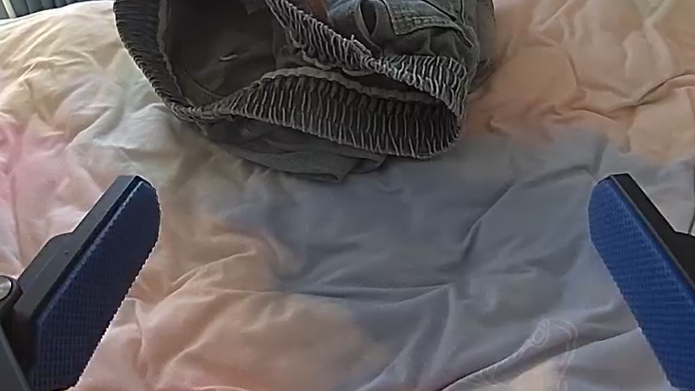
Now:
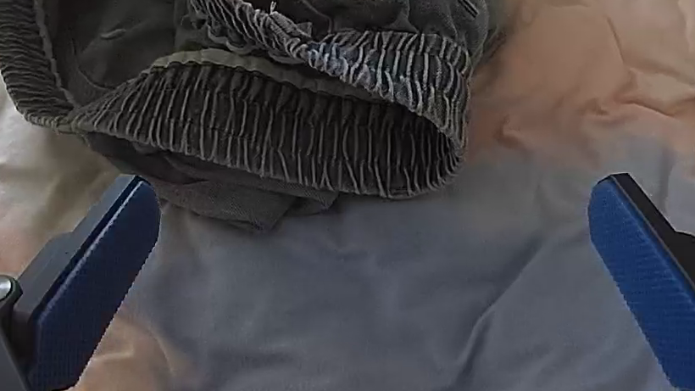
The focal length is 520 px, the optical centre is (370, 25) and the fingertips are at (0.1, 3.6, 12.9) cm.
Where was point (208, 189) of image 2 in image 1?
[301, 155]
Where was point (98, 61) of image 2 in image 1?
[217, 76]
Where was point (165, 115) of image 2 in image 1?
[278, 107]
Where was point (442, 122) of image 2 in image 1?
[450, 103]
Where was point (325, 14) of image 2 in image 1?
[378, 45]
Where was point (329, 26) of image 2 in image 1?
[380, 52]
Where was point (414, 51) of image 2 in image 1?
[434, 65]
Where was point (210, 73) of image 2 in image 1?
[305, 81]
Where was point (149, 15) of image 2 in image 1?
[252, 46]
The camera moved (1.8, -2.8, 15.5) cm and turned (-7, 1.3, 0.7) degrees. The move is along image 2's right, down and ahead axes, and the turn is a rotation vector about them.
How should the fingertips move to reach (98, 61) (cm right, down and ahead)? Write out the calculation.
In image 1: (217, 76)
Lens distortion: too large to triangulate
Estimated depth ~ 27.8 cm
Right of the camera ~ -16.1 cm
Down from the camera ~ 2.1 cm
From the fingertips = (right, down, depth) - fingertips = (-16.1, 2.1, 27.8) - (0.1, 3.6, 12.9) = (-16.2, -1.5, 14.9) cm
Would closing now pinch that exact spot? no
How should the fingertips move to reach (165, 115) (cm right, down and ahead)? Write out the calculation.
In image 1: (278, 107)
Lens distortion: too large to triangulate
Estimated depth ~ 22.5 cm
Right of the camera ~ -9.5 cm
Down from the camera ~ 4.2 cm
From the fingertips = (right, down, depth) - fingertips = (-9.5, 4.2, 22.5) - (0.1, 3.6, 12.9) = (-9.6, 0.6, 9.6) cm
Would closing now pinch that exact spot? no
